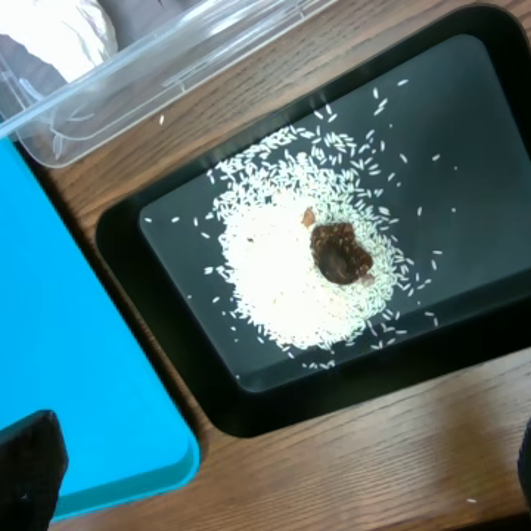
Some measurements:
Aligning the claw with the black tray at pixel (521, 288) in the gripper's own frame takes 5.8 inches right and 2.8 inches down.
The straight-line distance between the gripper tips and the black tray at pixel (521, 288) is 10.3 inches.
